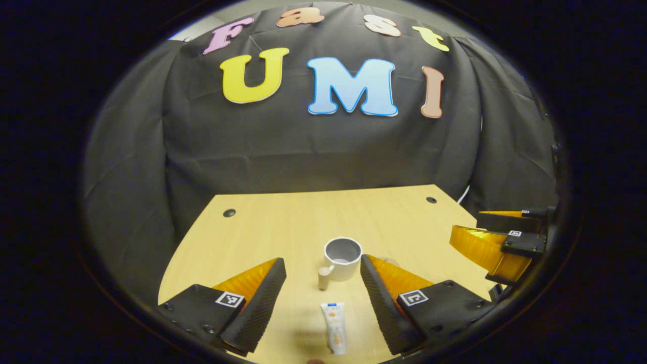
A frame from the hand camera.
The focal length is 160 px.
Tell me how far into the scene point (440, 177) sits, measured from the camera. about 0.677 metres
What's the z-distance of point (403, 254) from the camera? about 0.334 metres
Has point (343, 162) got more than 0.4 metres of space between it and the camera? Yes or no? yes
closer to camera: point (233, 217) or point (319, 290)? point (319, 290)
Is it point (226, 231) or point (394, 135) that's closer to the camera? point (226, 231)
